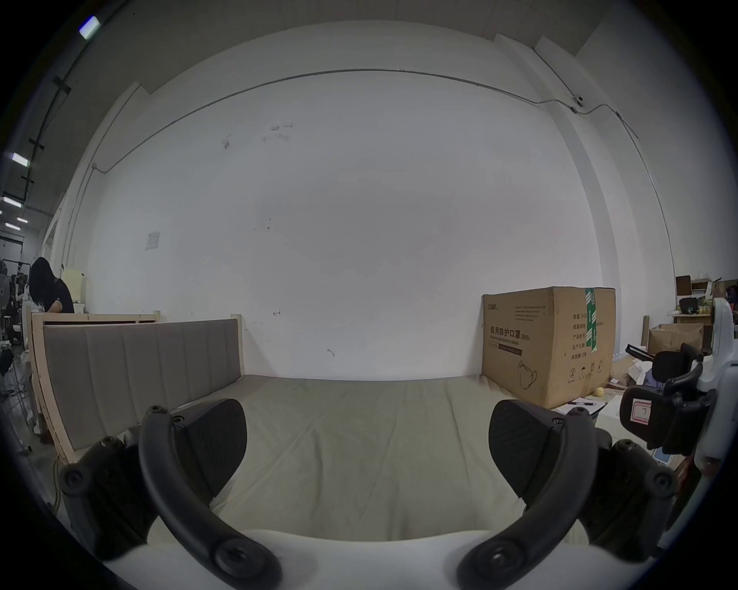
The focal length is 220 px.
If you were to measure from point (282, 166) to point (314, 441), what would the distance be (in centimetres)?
163.3

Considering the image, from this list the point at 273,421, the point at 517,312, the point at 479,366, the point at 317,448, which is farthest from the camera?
the point at 479,366

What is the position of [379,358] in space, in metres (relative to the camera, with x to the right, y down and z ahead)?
(0.057, 0.366, 1.233)

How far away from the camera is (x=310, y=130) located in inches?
52.43

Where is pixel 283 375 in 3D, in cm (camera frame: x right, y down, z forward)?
(-52.9, 48.8, 122.5)

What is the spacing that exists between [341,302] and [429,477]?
994 millimetres

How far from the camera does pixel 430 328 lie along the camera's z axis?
124.4 cm

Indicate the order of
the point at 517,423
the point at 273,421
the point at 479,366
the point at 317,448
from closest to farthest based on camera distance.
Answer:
1. the point at 517,423
2. the point at 317,448
3. the point at 273,421
4. the point at 479,366

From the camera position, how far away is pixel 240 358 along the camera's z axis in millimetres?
1180

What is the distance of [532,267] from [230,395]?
1.99m

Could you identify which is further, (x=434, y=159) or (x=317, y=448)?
(x=434, y=159)

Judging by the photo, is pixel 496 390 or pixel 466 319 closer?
pixel 496 390

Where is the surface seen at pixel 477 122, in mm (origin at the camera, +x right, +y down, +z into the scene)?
(929, -1489, 1330)

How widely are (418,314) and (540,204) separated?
136.7 cm

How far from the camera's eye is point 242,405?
759mm

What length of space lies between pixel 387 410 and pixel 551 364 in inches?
27.06

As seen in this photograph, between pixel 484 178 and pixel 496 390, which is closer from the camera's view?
pixel 496 390

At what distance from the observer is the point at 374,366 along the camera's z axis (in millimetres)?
1230

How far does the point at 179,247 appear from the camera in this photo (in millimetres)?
1270

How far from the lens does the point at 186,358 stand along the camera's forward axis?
0.71m

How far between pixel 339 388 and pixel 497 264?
1228mm

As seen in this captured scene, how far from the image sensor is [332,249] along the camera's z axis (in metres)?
1.27

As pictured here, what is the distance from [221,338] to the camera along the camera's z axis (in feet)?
3.29
